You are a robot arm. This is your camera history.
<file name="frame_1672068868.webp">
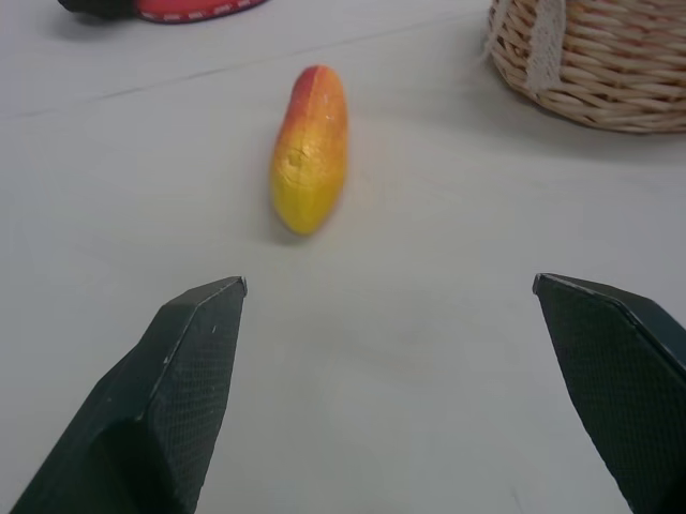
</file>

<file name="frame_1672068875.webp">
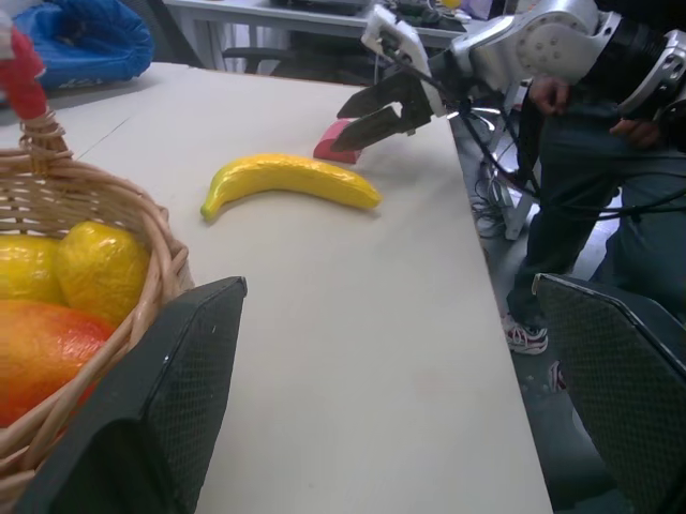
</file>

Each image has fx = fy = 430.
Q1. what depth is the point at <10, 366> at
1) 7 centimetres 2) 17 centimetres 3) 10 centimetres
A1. 2

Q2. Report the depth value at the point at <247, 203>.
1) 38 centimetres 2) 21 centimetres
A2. 1

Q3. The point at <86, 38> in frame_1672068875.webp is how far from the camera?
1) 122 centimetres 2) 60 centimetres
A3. 2

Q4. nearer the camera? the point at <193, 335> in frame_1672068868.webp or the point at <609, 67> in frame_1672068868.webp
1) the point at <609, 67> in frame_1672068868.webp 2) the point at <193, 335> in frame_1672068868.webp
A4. 2

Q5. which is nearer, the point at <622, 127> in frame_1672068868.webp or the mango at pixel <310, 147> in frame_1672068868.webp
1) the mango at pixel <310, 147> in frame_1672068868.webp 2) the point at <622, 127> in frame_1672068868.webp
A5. 1

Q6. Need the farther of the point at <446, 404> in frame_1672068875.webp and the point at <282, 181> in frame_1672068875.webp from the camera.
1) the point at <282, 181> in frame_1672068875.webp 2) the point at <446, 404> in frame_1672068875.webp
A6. 1

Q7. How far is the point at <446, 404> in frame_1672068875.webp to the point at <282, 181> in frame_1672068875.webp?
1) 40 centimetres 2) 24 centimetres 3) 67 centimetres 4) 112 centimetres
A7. 2

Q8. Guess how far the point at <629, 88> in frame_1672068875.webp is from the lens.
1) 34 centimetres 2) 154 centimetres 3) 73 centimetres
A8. 1

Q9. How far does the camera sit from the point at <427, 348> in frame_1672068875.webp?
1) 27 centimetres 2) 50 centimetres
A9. 1

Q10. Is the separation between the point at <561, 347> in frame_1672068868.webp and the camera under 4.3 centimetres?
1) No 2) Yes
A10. 1

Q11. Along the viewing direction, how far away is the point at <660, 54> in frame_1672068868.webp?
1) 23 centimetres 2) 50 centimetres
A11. 1

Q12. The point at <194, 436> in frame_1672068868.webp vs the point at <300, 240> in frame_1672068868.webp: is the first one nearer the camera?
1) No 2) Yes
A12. 2

